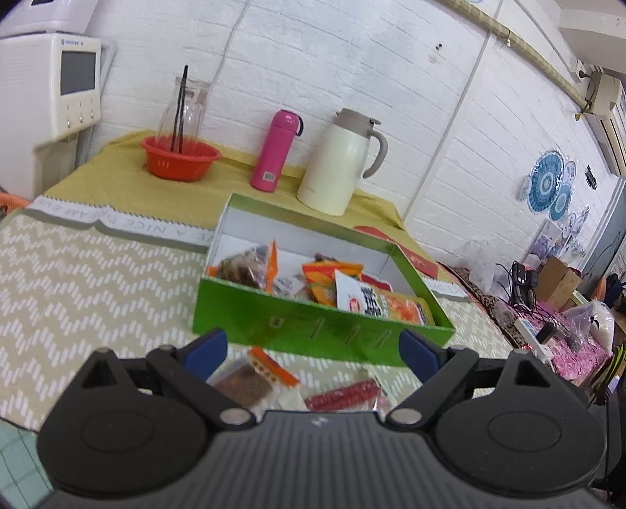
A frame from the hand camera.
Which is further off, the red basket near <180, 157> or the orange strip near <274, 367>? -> red basket
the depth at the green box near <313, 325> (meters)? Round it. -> 0.26
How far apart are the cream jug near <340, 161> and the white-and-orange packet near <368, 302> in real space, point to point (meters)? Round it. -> 0.45
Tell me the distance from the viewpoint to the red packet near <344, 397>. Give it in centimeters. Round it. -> 23
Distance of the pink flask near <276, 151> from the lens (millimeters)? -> 634
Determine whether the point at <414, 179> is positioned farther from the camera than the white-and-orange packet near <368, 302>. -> Yes
